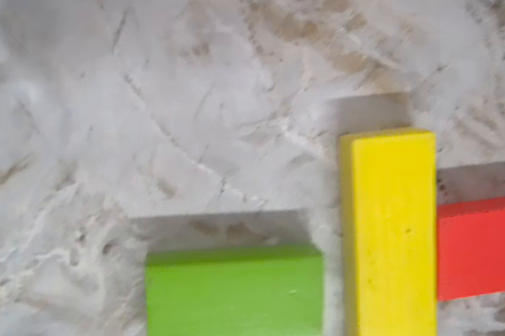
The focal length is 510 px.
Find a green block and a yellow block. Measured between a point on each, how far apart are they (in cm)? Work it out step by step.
Green block: at (240, 295), depth ≈ 16.9 cm
Yellow block: at (390, 183), depth ≈ 16.9 cm
Difference across the image ≈ 6.1 cm
Depth difference = 16.9 − 16.9 = 0.0 cm
Total distance = √(difference across the image² + depth difference²) = √(6.1² + 0.0²) = 6.1 cm
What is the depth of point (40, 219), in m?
0.169
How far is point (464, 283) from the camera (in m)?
0.180
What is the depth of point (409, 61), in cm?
17.7
